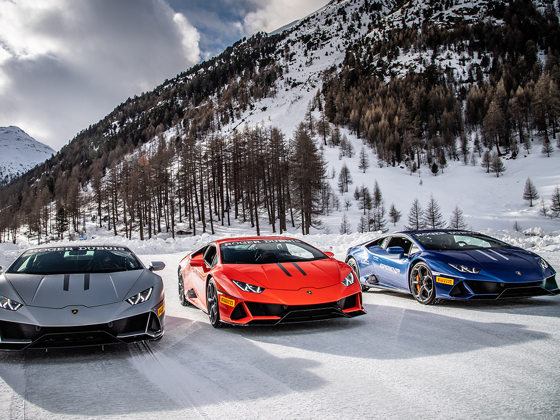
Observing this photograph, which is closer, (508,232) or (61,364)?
(61,364)

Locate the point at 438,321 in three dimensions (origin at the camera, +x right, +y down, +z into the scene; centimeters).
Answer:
(230, 163, 498)

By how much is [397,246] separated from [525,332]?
3127 millimetres

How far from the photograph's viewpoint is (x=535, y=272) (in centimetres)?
560

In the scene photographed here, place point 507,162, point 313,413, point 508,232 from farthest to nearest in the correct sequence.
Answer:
1. point 507,162
2. point 508,232
3. point 313,413

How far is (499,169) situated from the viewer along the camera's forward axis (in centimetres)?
7123

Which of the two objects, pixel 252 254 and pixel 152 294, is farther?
pixel 252 254

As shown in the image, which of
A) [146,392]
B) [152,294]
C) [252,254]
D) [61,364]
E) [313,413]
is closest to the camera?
[313,413]

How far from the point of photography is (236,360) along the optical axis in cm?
354

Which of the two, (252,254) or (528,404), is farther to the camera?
(252,254)

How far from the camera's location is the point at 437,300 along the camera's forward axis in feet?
19.6

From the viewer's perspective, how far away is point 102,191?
65.7m

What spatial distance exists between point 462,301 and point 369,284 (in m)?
1.90

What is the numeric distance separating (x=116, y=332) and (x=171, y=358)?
671 millimetres

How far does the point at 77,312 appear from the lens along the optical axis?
3.56m

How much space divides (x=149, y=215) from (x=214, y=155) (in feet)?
45.6

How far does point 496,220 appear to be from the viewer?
2105 inches

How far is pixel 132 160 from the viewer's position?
70278 millimetres

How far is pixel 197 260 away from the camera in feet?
19.7

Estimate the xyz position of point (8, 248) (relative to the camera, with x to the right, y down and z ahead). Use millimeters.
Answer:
(-17009, 2416, 20443)

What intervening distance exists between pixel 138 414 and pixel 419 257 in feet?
17.5

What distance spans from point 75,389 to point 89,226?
269 ft

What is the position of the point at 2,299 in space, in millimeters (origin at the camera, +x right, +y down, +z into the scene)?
(-3107, 1006, 3653)
